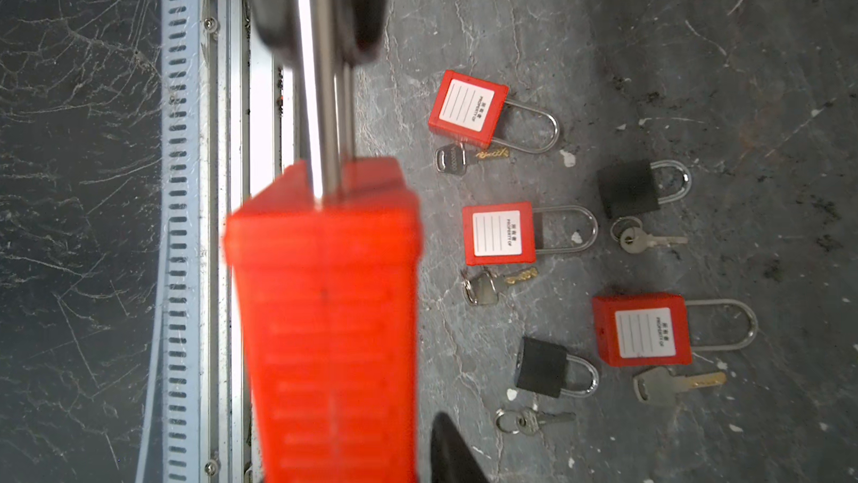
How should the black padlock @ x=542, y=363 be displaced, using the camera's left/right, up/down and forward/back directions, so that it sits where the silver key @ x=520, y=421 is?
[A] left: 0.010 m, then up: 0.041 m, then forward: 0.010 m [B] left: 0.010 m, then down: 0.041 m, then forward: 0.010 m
[B] left: 0.010 m, then down: 0.041 m, then forward: 0.010 m
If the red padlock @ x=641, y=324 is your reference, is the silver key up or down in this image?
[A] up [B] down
[B] down
